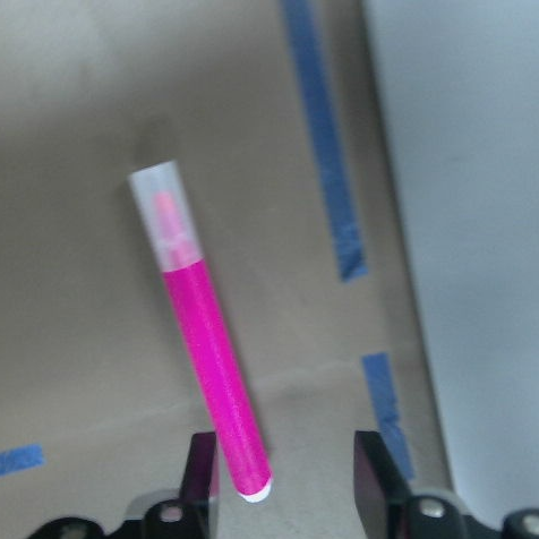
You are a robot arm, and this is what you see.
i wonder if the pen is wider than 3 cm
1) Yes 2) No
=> 2)
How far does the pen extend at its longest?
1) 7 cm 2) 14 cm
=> 2)
